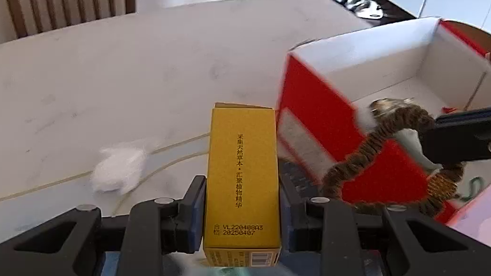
<question>How wide must the gripper open to fit around the cardboard box at (240, 233) (inches)? Answer in a sentence.</question>
<answer>Side to side, the width of the cardboard box at (240, 233) is about 1.1 inches.</answer>
